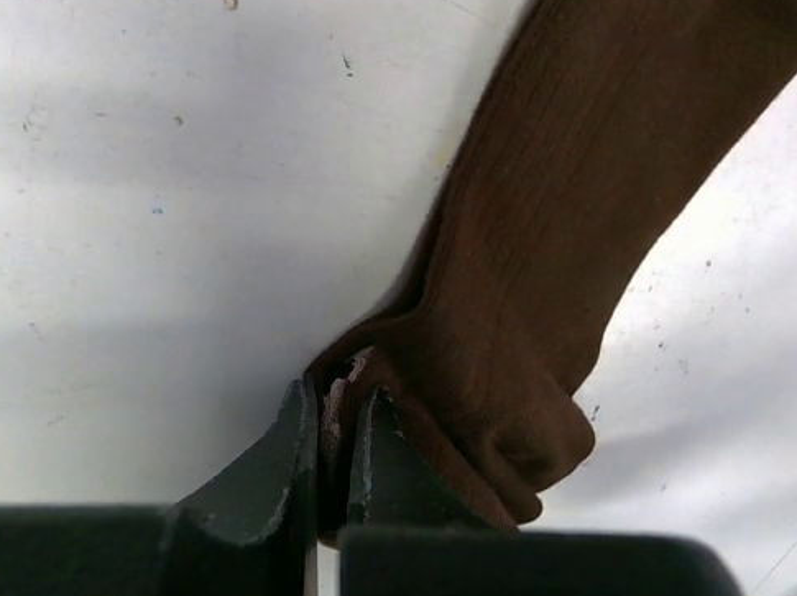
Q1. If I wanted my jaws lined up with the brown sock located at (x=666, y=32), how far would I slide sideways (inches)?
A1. 3.1in to the right

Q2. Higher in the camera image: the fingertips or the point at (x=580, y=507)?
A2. the fingertips

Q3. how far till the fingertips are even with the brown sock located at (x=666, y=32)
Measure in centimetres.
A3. 8.0cm

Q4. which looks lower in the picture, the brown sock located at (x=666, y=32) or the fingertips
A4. the fingertips

